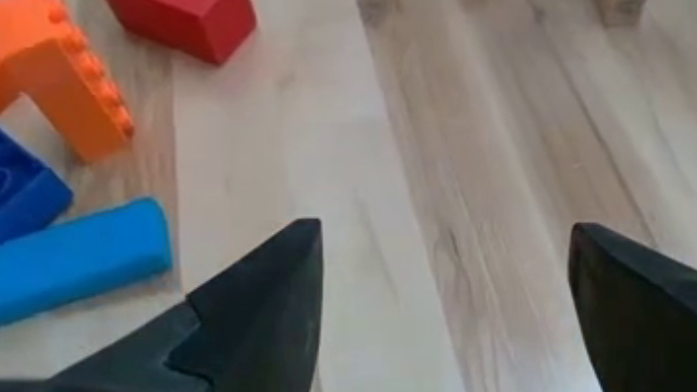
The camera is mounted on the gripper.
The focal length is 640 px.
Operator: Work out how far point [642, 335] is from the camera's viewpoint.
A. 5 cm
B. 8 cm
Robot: B
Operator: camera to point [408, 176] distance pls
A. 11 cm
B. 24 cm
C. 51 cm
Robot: B
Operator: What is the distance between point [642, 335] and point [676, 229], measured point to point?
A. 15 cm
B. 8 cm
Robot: A
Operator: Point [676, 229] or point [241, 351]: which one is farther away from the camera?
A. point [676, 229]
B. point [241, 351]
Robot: A
